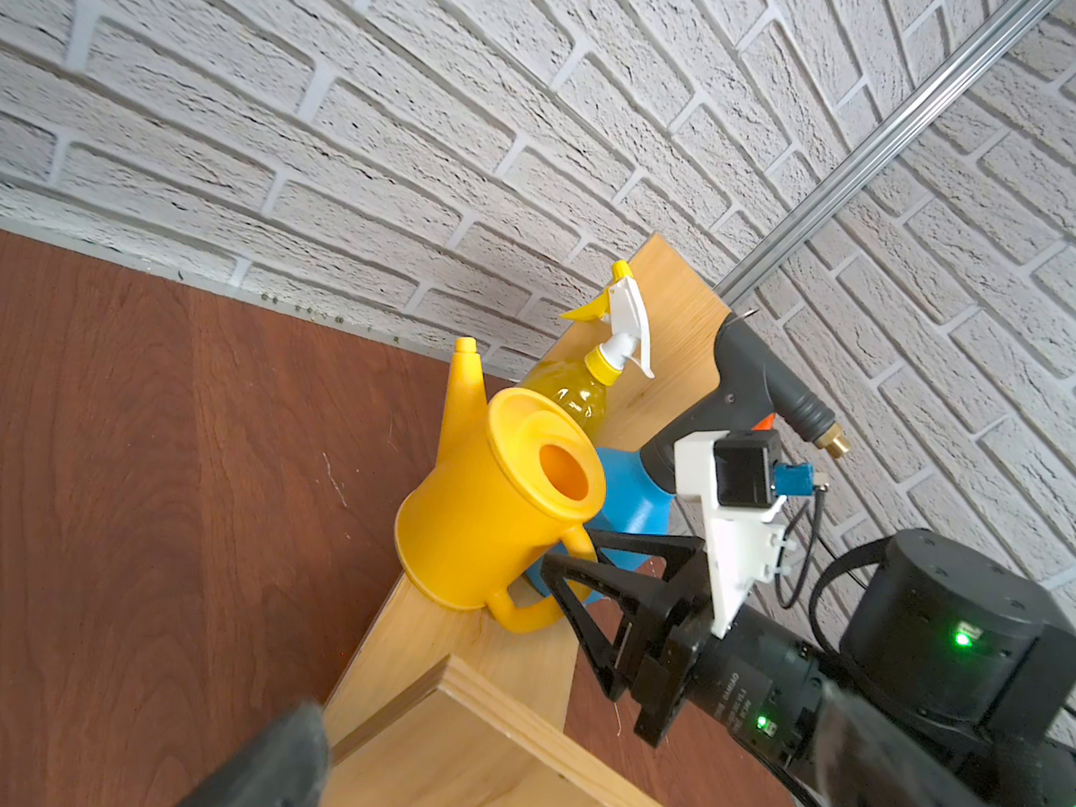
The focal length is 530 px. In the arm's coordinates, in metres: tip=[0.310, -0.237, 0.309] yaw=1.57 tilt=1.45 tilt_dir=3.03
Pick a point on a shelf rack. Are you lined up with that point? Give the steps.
Shelf rack: at (488, 794)
Spot straight below the gripper: below the picture
Error right in the picture ≈ 0.050 m
Error up in the picture ≈ 0.031 m
Picture right, in the arm's axes = (cos(yaw), sin(yaw)) = (cos(1.57), sin(1.57)) = (0.001, 1.000)
Picture up, in the arm's axes = (-sin(yaw), cos(yaw)) = (-1.000, 0.001)
Move = error right · picture right + error up · picture up = 0.050 · (0.001, 1.000) + 0.031 · (-1.000, 0.001) = (-0.031, 0.050) m
New position = tip + move = (0.310, -0.237) + (-0.031, 0.050) = (0.279, -0.187) m
Length of the move = √((-0.031)² + 0.050²) = 0.059 m
Lined up (within 0.02 m)? 0.059 ≥ 0.02, so no
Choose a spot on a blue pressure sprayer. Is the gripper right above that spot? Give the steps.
Blue pressure sprayer: at (630, 491)
Spot straight below the gripper: below the picture
Error right in the picture ≈ 0.141 m
Error up in the picture ≈ 0.237 m
Picture right, in the arm's axes = (cos(yaw), sin(yaw)) = (cos(1.57), sin(1.57)) = (0.001, 1.000)
Picture up, in the arm's axes = (-sin(yaw), cos(yaw)) = (-1.000, 0.001)
Move = error right · picture right + error up · picture up = 0.141 · (0.001, 1.000) + 0.237 · (-1.000, 0.001) = (-0.237, 0.141) m
New position = tip + move = (0.310, -0.237) + (-0.237, 0.141) = (0.073, -0.096) m
Length of the move = √((-0.237)² + 0.141²) = 0.276 m
Lined up (within 0.02 m)? 0.276 ≥ 0.02, so no
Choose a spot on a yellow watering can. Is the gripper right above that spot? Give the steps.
Yellow watering can: at (496, 499)
Spot straight below the gripper: below the picture
Error right in the picture ≈ 0.043 m
Error up in the picture ≈ 0.179 m
Picture right, in the arm's axes = (cos(yaw), sin(yaw)) = (cos(1.57), sin(1.57)) = (0.001, 1.000)
Picture up, in the arm's axes = (-sin(yaw), cos(yaw)) = (-1.000, 0.001)
Move = error right · picture right + error up · picture up = 0.043 · (0.001, 1.000) + 0.179 · (-1.000, 0.001) = (-0.179, 0.043) m
New position = tip + move = (0.310, -0.237) + (-0.179, 0.043) = (0.131, -0.194) m
Length of the move = √((-0.179)² + 0.043²) = 0.184 m
Lined up (within 0.02 m)? 0.184 ≥ 0.02, so no
